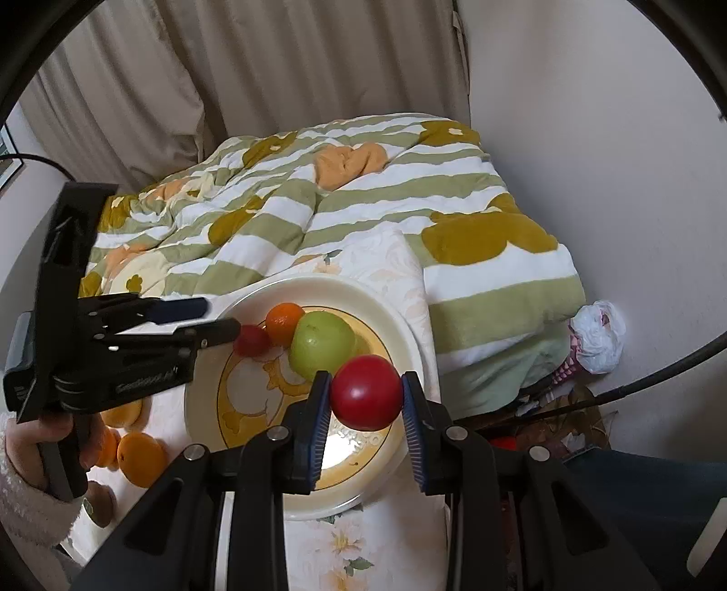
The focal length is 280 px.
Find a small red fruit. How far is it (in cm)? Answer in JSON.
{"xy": [250, 340], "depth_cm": 22.5}
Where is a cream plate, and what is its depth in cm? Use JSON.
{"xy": [318, 284], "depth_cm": 24.2}
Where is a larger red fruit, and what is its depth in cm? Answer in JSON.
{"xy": [366, 393], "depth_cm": 10.3}
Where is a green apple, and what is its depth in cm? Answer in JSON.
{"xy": [321, 346], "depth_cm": 18.6}
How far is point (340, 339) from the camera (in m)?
0.19
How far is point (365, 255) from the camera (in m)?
0.28
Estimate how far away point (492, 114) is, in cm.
73.1
